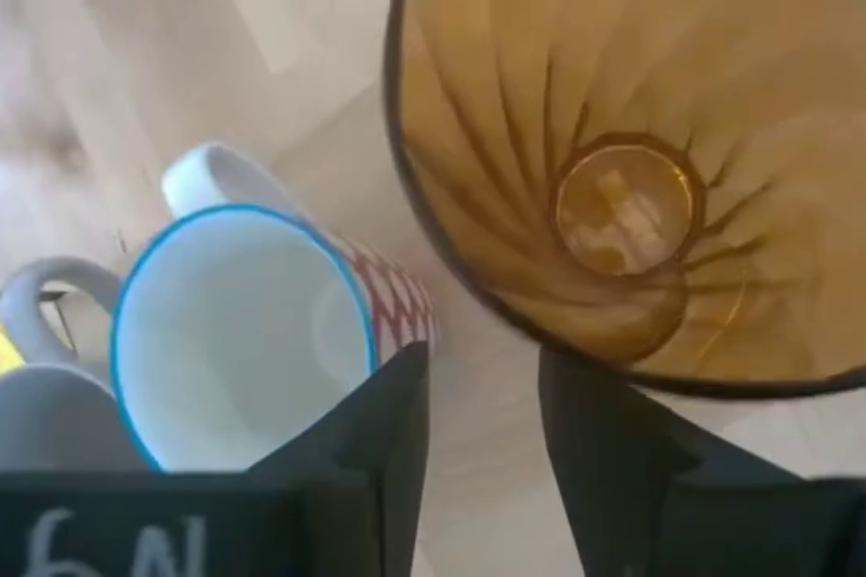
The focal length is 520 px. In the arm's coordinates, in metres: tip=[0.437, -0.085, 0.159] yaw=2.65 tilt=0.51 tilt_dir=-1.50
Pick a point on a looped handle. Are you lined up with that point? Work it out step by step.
Looped handle: at (32, 337)
Going straight down, the gripper lands at: (554, 345)
Error right in the picture ≈ -0.180 m
Error up in the picture ≈ 0.007 m
Picture right, in the arm's axes = (cos(yaw), sin(yaw)) = (cos(2.65), sin(2.65)) = (-0.882, 0.472)
Picture up, in the arm's axes = (-sin(yaw), cos(yaw)) = (-0.472, -0.882)
Move = error right × picture right + error up × picture up = -0.180 × (-0.882, 0.472) + 0.007 × (-0.472, -0.882) = (0.155, -0.091) m
Target = tip + move = (0.437, -0.085) + (0.155, -0.091) = (0.592, -0.176) m
Length of the move = √(0.155² + (-0.091)²) = 0.180 m
Lined up (within 0.02 m)? 0.180 ≥ 0.02, so no
